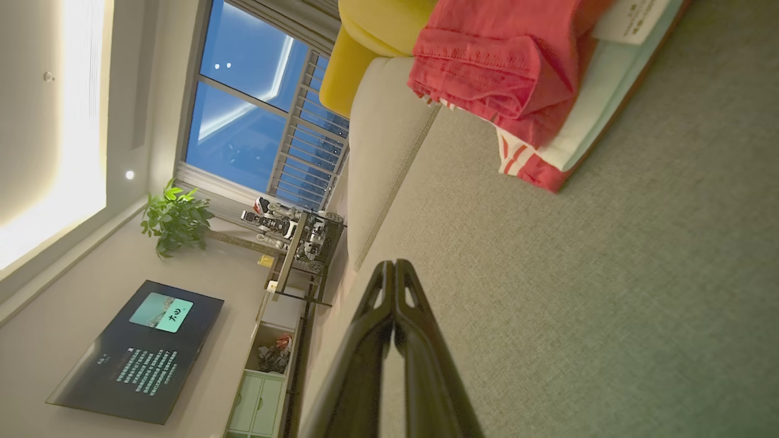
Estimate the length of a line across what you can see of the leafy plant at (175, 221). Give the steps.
Physical span ≈ 76.1 cm
Opposite edges: (167, 257), (183, 193)
Span in the image = √((183 - 167)² + (257 - 193)²) = 66 px
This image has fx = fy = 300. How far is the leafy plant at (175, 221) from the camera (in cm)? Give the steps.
Depth = focal length × physical span / span in the image = 300 × 76.1 / 66 = 345.9 cm
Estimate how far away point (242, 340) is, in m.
2.881
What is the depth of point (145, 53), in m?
2.627
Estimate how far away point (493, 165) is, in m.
0.234
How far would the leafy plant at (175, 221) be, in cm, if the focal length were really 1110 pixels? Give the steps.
Depth = focal length × physical span / span in the image = 1110 × 76.1 / 66 = 1279.9 cm
